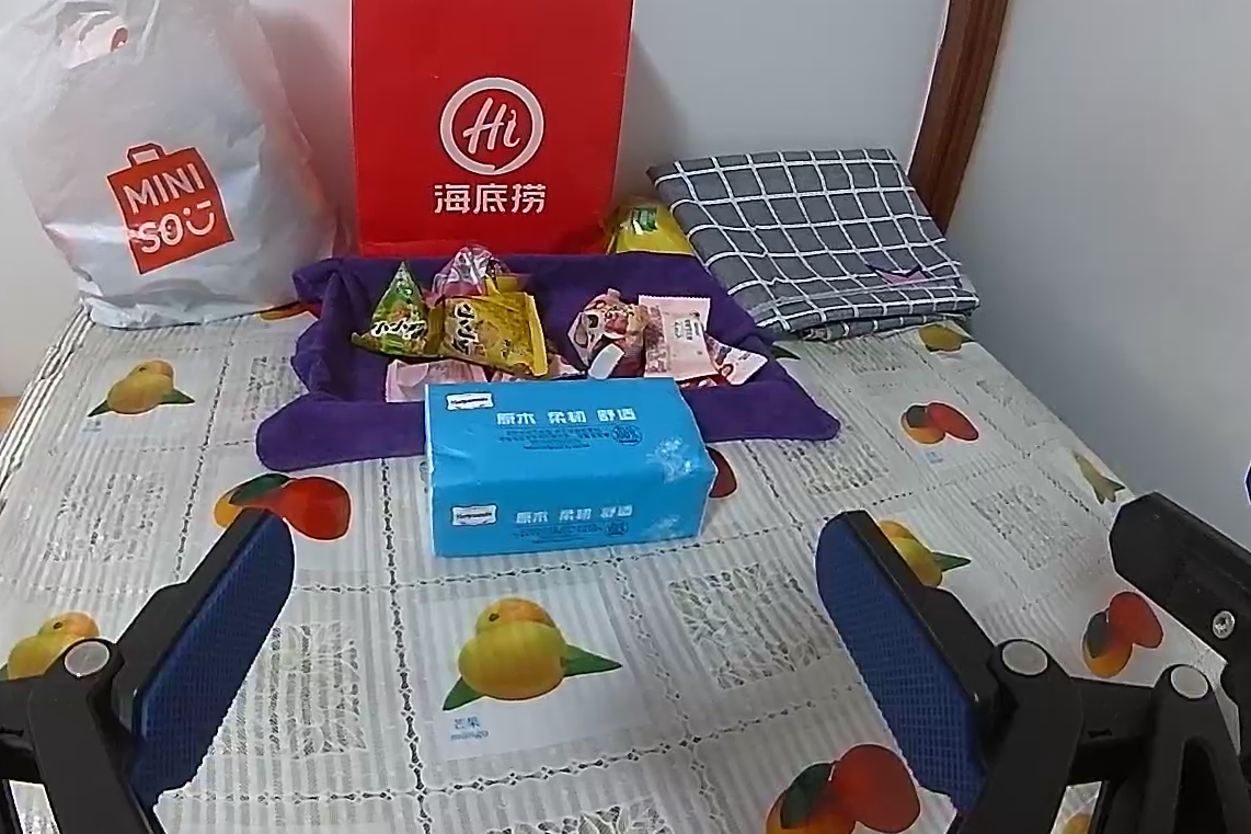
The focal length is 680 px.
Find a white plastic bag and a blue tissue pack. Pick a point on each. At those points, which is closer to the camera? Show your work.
White plastic bag: at (156, 143), depth ~ 42.7 cm
Blue tissue pack: at (557, 465), depth ~ 34.2 cm
Compare the depths: 34.2 < 42.7
Answer: blue tissue pack
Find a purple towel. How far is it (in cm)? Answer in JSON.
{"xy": [344, 420], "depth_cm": 39.8}
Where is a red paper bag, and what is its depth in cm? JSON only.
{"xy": [490, 89], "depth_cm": 51.4}
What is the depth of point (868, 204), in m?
0.708
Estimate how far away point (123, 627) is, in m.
0.277
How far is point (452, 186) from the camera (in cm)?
55.5
